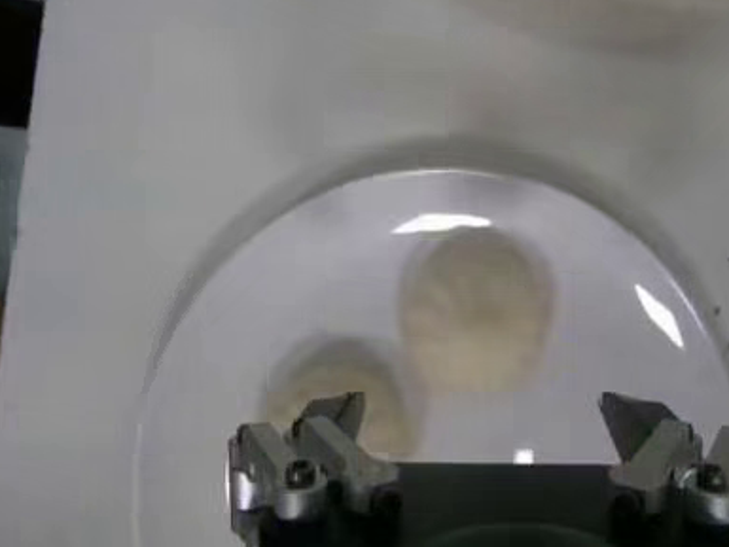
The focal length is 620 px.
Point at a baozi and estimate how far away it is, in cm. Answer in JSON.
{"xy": [476, 307], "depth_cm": 34.1}
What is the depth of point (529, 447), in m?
0.342
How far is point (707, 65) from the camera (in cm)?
37.2
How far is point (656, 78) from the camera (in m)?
0.368
